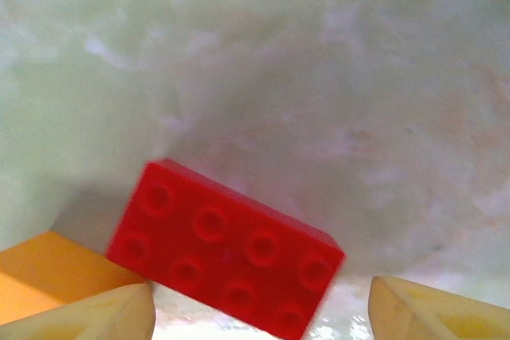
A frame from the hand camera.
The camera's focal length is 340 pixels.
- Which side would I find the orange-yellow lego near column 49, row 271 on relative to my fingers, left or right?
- Left
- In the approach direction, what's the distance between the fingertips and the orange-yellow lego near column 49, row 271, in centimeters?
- Approximately 0.6 cm
